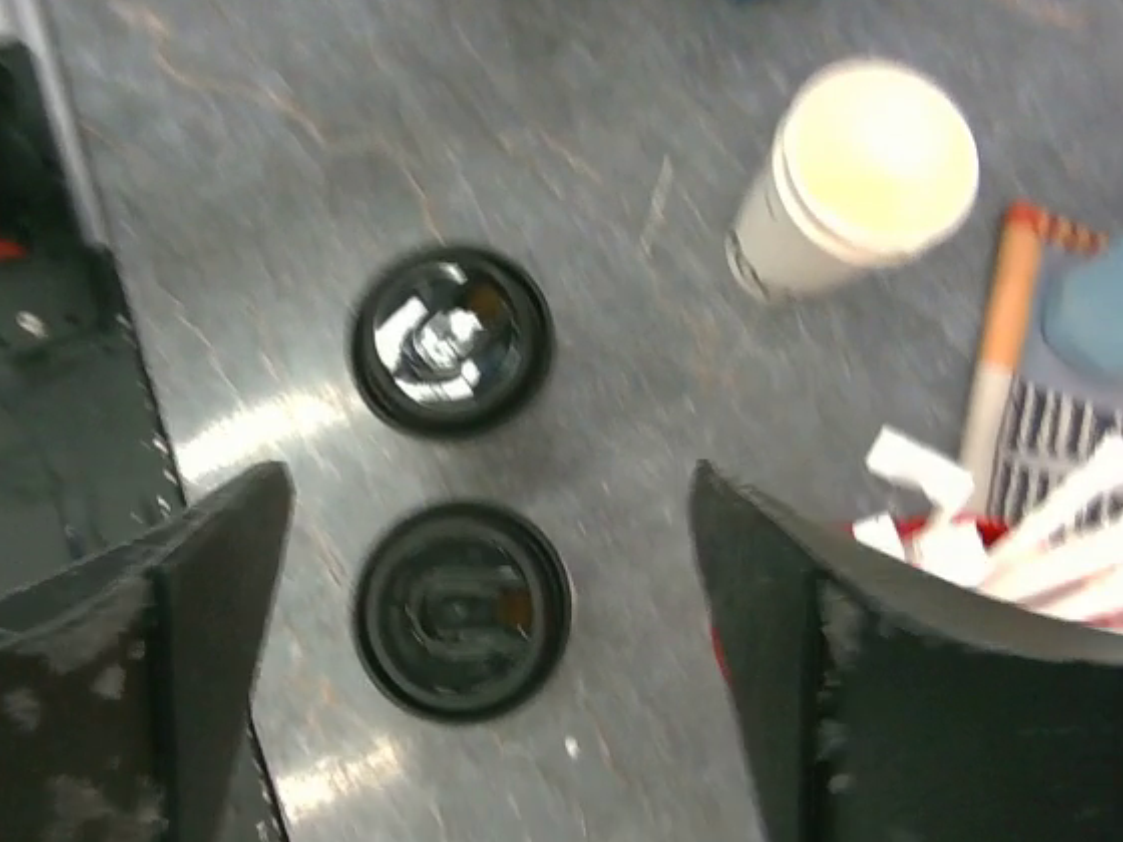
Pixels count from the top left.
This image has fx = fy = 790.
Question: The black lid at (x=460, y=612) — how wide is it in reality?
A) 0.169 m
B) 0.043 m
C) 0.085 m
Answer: C)

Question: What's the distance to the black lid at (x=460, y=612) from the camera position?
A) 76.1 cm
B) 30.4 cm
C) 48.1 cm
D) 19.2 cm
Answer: B)

